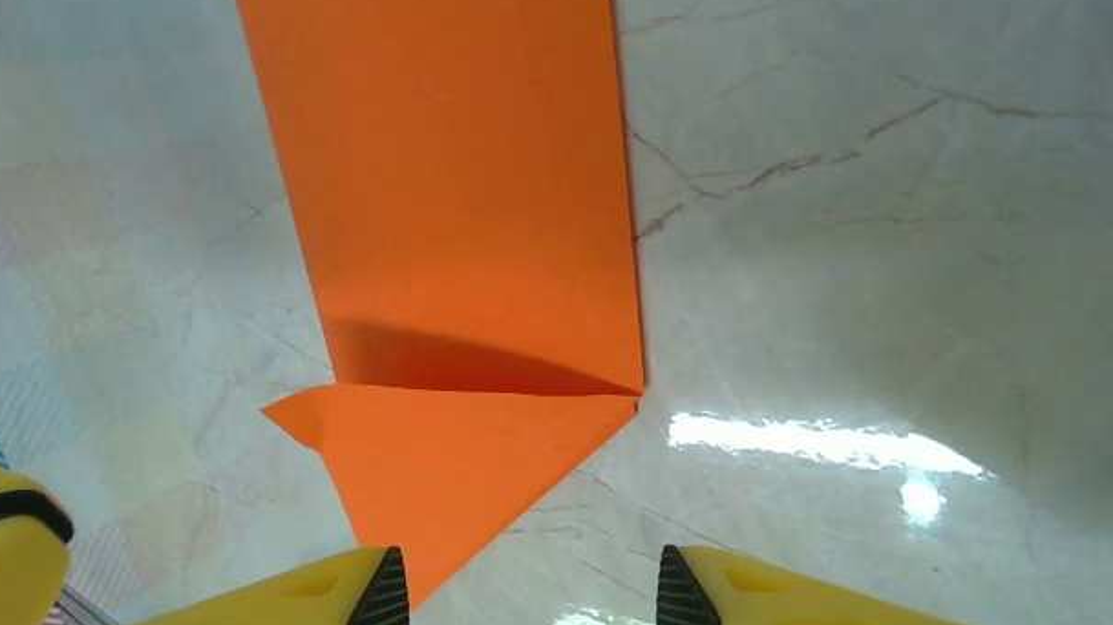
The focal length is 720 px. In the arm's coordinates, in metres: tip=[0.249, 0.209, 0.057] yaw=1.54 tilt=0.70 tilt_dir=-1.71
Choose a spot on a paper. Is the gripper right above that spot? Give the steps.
Paper: at (428, 15)
Spot straight below the gripper: (705, 428)
Error right in the image ≈ -0.063 m
Error up in the image ≈ 0.069 m
Image right, in the arm's axes = (cos(yaw), sin(yaw)) = (cos(1.54), sin(1.54)) = (0.031, 1.000)
Image up, in the arm's axes = (-sin(yaw), cos(yaw)) = (-1.000, 0.031)
Move = error right · image right + error up · image up = -0.063 · (0.031, 1.000) + 0.069 · (-1.000, 0.031) = (-0.071, -0.061) m
Target = tip + move = (0.249, 0.209) + (-0.071, -0.061) = (0.178, 0.148) m
Distance to move = √((-0.071)² + (-0.061)²) = 0.094 m
Lined up (within 0.02 m)? 0.094 ≥ 0.02, so no
